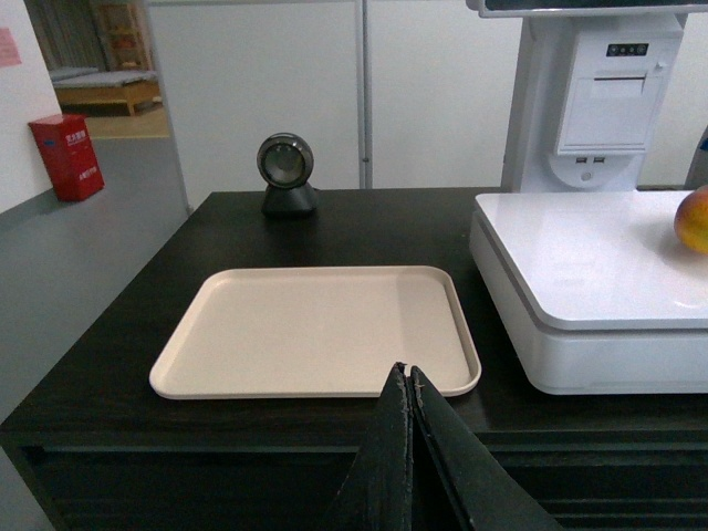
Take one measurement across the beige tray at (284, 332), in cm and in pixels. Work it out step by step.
True size ~ 30.2 cm
Opposite edges: (173, 334), (467, 330)
Apparent size = sqrt((467 - 173)**2 + (334 - 330)**2) = 294 px
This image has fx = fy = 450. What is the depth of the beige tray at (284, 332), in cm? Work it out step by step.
Depth = focal length * true size / apparent size = 450 * 30.2 / 294 = 46.2 cm
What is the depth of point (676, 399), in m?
0.38
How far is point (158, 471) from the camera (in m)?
0.38
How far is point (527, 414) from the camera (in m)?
0.37
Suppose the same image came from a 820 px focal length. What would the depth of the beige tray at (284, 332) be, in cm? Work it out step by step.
Depth = focal length * true size / apparent size = 820 * 30.2 / 294 = 84.2 cm
